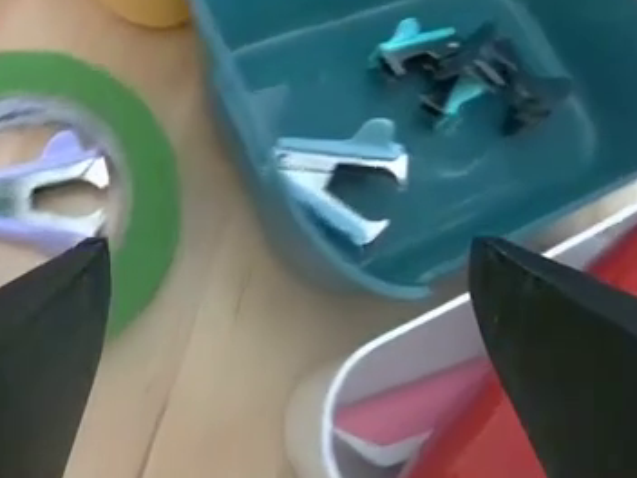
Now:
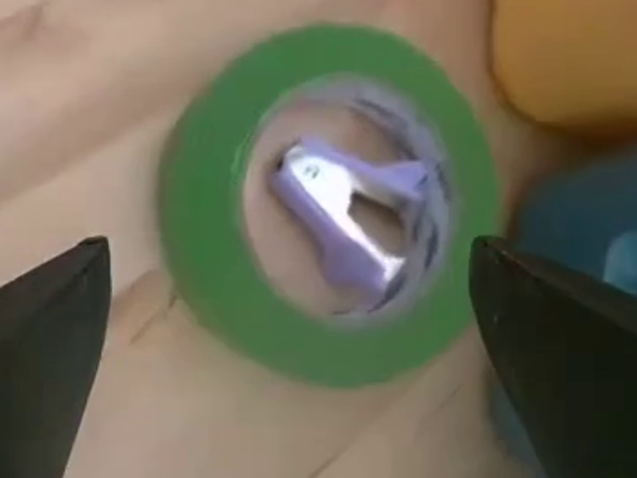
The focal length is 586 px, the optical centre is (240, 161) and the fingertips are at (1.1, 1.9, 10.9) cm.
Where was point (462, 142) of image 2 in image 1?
[93, 90]
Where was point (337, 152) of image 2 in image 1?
[6, 170]
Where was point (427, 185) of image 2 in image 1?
[94, 139]
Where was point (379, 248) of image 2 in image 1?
[74, 217]
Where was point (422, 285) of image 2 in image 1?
[122, 218]
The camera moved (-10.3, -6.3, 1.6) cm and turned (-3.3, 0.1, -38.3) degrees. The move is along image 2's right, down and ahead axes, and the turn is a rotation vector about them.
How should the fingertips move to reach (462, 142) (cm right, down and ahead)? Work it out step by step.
Same point in image 1: (93, 90)
Lens distortion: small
Without the rotation = (93, 90) rotated by (3.3, -0.1, 38.3) degrees = (178, -20)
Disparity in x = 178 - 462 = -284 px
Pixels from centre = 178 - 240 = -62 px
Depth = (focal length × move right - pixels from centre × move ahead) / disparity = (586 × (-10.3) - (-62) × 1.6) / (-284) = (-6035.8 - (-99.2)) / (-284) = -5936.6 / (-284) = 20.9 cm
Right of the camera = (x - centre x) × depth / focal length = (462 - 240) × 20.9 / 586 = 7.9 cm
Down from the camera = (y - centre y) × depth / focal length = (142 - 161) × 20.9 / 586 = -0.7 cm
Offset = (right, down, depth) - fingertips = (7.9, -0.7, 20.9) - (1.1, 1.9, 10.9) = (6.8, -2.6, 10.0) cm
Would closing now pinch that exact spot? no
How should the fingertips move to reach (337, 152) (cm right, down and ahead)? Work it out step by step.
Same point in image 1: (6, 170)
Lens distortion: small
Without the rotation = (6, 170) rotated by (3.3, -0.1, 38.3) degrees = (59, -10)
Disparity in x = 59 - 337 = -278 px
Pixels from centre = 59 - 240 = -181 px
Depth = (focal length × move right - pixels from centre × move ahead) / disparity = (586 × (-10.3) - (-181) × 1.6) / (-278) = (-6035.8 - (-289.6)) / (-278) = -5746.2 / (-278) = 20.7 cm
Right of the camera = (x - centre x) × depth / focal length = (337 - 240) × 20.7 / 586 = 3.4 cm
Down from the camera = (y - centre y) × depth / focal length = (152 - 161) × 20.7 / 586 = -0.3 cm
Offset = (right, down, depth) - fingertips = (3.4, -0.3, 20.7) - (1.1, 1.9, 10.9) = (2.3, -2.2, 9.8) cm
Would closing now pinch that exact spot? no
